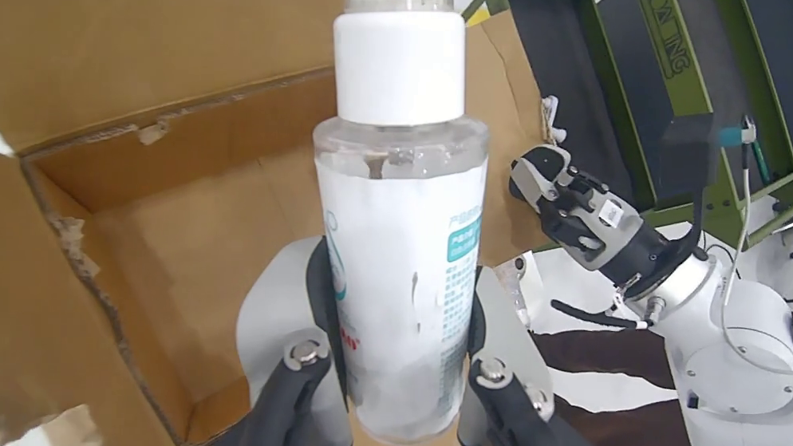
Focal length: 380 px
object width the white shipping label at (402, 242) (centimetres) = 3.6
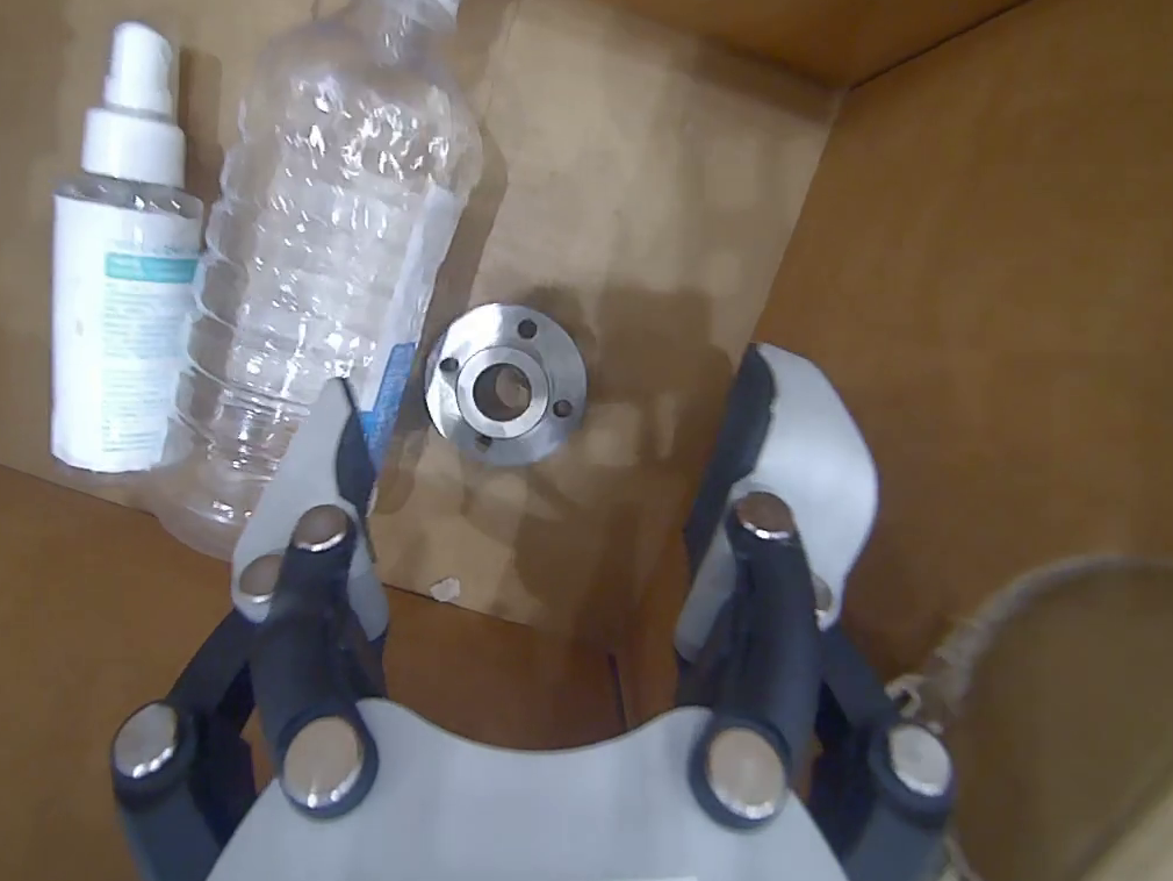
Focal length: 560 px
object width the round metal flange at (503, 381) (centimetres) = 5.7
